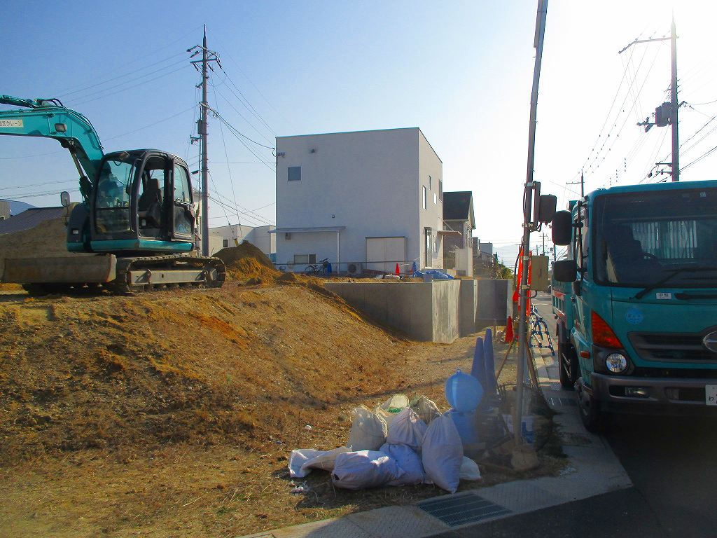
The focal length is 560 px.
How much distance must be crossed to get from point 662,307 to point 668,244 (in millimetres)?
821

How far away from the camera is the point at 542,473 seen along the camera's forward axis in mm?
5297

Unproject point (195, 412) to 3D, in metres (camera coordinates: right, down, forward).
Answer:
(-1.86, 1.63, 6.38)

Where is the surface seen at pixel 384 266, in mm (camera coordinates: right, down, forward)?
(1441, -135, 30859)

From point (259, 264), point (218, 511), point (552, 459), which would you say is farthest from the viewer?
point (259, 264)

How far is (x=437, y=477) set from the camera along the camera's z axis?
16.0 feet

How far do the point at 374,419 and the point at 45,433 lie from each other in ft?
10.9

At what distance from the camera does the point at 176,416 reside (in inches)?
247

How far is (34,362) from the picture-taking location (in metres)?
6.41

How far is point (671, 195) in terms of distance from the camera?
5961 millimetres

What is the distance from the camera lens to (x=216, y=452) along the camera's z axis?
5.85m

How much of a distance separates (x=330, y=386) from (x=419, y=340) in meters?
7.87

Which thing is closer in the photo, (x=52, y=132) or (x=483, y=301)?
(x=52, y=132)

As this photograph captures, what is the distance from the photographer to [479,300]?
93.1 feet

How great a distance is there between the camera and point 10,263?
32.2 feet

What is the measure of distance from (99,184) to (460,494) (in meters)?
9.12

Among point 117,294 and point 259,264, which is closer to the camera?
point 117,294

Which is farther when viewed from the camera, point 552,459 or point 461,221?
point 461,221

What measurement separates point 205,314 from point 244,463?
406 cm

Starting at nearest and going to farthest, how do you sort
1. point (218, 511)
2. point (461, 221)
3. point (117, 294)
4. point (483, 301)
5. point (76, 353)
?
1. point (218, 511)
2. point (76, 353)
3. point (117, 294)
4. point (483, 301)
5. point (461, 221)

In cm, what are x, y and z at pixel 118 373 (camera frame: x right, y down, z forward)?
(-282, 122, 662)

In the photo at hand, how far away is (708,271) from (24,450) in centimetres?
683

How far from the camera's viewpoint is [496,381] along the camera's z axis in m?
6.40
